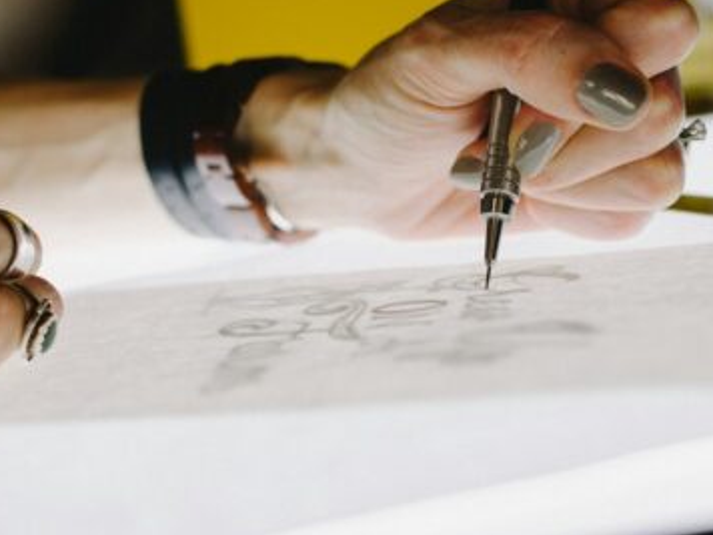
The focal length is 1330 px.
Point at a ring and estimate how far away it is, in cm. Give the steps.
Location: (21, 245)
Opposite edges: (3, 209), (27, 275)
Span in the image = √((27 − 3)² + (275 − 209)²) = 70 px
True span ≈ 1.9 cm
Depth = focal length × true span / span in the image = 1330 × 1.9 / 70 = 36.1 cm
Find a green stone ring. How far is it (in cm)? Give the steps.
Location: (37, 323)
Opposite edges: (21, 283), (43, 353)
Span in the image = √((43 − 21)² + (353 − 283)²) = 73 px
True span ≈ 1.9 cm
Depth = focal length × true span / span in the image = 1330 × 1.9 / 73 = 34.6 cm
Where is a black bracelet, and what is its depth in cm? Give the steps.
Location: (207, 147)
Opposite edges: (199, 71), (219, 237)
Span in the image = √((219 − 199)² + (237 − 71)²) = 167 px
True span ≈ 5.7 cm
Depth = focal length × true span / span in the image = 1330 × 5.7 / 167 = 45.4 cm
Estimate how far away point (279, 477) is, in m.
0.32
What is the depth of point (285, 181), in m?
0.47
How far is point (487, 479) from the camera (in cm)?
30.4
